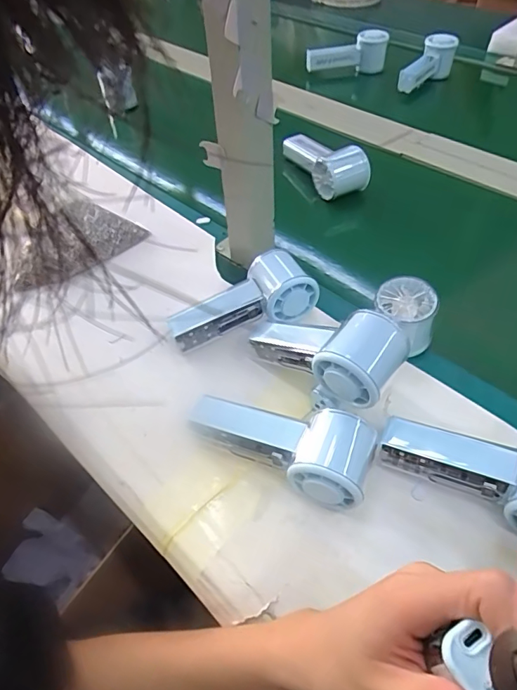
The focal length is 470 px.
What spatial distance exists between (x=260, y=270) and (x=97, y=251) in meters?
0.20

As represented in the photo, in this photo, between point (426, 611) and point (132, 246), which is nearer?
point (426, 611)

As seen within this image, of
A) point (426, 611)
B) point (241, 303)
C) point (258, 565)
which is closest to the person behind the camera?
point (426, 611)

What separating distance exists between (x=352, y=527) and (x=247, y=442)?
0.10m

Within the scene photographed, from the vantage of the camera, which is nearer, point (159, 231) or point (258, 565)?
point (258, 565)

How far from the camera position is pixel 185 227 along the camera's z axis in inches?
23.25

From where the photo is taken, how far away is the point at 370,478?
1.283 feet

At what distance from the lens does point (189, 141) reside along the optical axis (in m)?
0.46

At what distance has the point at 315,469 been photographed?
0.34 metres

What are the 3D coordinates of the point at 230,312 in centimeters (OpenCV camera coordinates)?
(-2.7, -3.2, 46.9)

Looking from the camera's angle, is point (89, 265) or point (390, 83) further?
point (390, 83)

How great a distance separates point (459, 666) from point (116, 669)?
25.6cm

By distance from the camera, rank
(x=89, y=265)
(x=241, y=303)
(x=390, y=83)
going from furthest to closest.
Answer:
1. (x=390, y=83)
2. (x=89, y=265)
3. (x=241, y=303)

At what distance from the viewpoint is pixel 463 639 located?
0.19 metres

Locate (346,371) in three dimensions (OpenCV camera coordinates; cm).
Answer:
(6.4, 1.9, 34.4)

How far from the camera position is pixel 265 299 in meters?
0.47

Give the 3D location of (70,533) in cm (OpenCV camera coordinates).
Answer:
(-39.8, 40.0, 100.5)

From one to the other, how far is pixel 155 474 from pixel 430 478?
0.22 metres

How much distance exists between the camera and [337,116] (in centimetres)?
79.0

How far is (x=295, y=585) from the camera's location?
33.3 cm

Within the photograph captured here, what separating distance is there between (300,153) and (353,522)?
501 mm

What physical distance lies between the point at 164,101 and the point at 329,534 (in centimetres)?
40.3

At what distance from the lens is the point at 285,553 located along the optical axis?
35.1cm
